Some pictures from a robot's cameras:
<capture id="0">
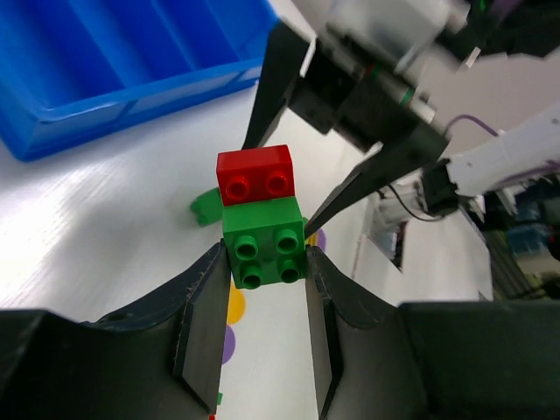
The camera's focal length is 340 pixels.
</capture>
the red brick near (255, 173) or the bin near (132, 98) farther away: bin
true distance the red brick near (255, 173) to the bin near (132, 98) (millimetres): 180
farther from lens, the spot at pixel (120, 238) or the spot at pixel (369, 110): spot at pixel (120, 238)
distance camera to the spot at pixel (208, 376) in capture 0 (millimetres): 102
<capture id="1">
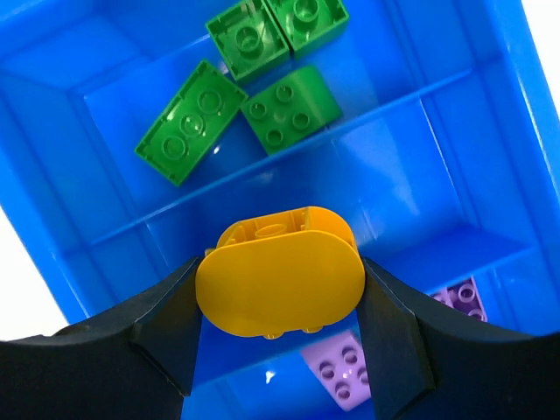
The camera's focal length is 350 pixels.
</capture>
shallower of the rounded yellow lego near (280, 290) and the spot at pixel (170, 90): rounded yellow lego near (280, 290)
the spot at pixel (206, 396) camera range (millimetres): 78
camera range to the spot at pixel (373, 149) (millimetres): 200
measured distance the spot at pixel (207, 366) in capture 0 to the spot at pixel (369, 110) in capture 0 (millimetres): 172
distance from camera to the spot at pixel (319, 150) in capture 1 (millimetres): 200
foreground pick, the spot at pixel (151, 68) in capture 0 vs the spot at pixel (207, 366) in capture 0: spot at pixel (207, 366) in capture 0
